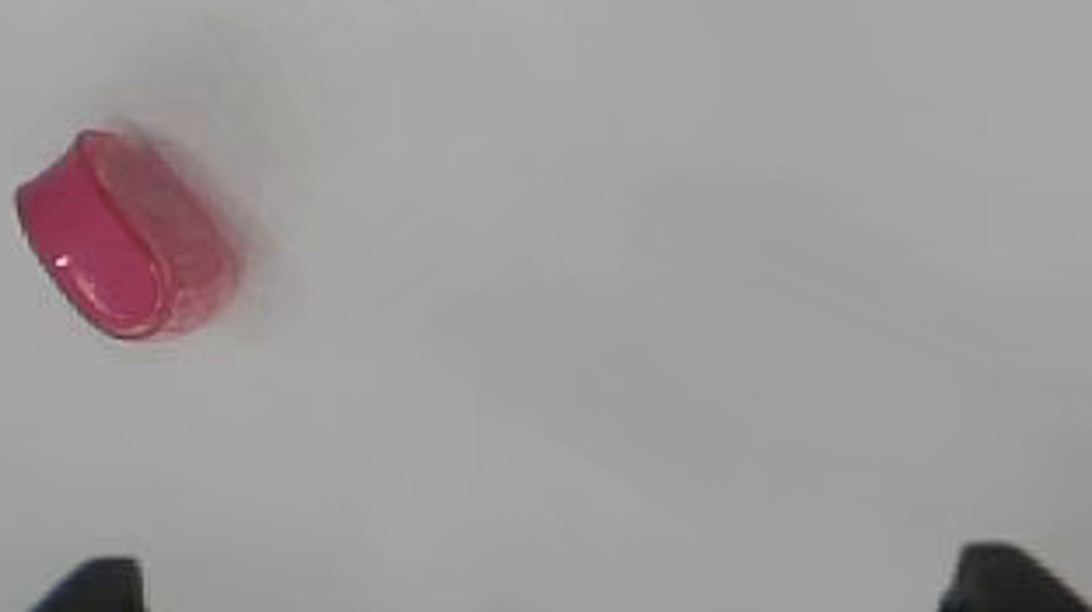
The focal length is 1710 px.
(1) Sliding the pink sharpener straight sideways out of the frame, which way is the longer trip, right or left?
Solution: right
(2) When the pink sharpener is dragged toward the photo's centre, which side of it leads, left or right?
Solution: right
